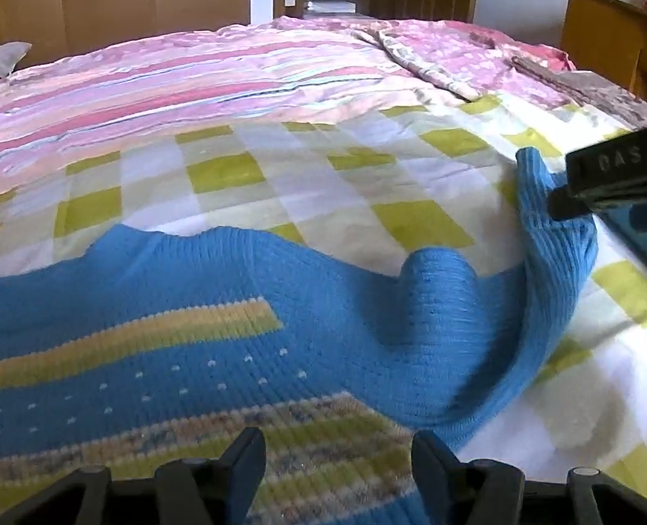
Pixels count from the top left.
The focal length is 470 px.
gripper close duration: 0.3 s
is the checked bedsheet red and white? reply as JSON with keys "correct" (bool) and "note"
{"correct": false, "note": "the checked sheet is green and white, not red and white"}
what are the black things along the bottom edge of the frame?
gripper fingers
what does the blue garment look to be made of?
It looks like ribbed knit fabric.
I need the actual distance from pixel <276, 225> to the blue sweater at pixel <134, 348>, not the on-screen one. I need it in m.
0.127
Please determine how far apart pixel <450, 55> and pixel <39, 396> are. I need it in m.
0.882
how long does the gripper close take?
The gripper close takes 0.3 s.
